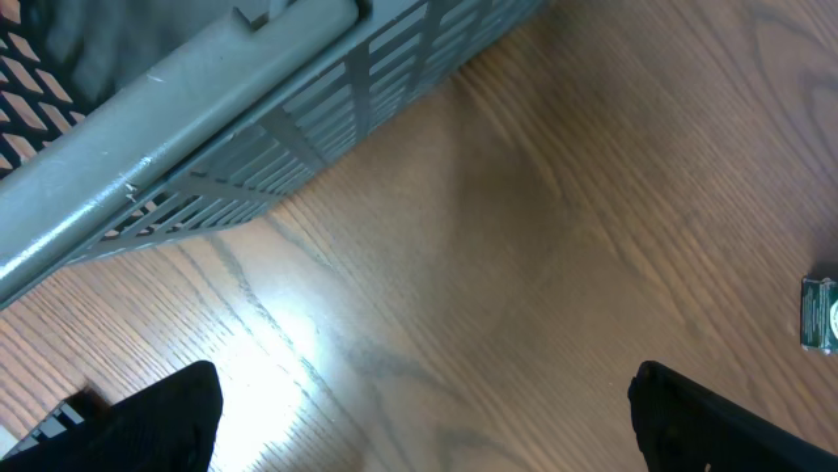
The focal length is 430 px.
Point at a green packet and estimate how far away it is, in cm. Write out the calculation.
Location: (819, 293)
Edges: (819, 279), (819, 348)
Size in the image = 348 - 279 = 69 px
Actual size ~ 6.1 cm
Distance from the camera = focal length * actual size / size in the image = 430 * 6.1 / 69 = 38.0 cm
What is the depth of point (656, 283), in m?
0.38
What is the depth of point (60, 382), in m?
0.34
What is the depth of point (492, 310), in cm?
36.9
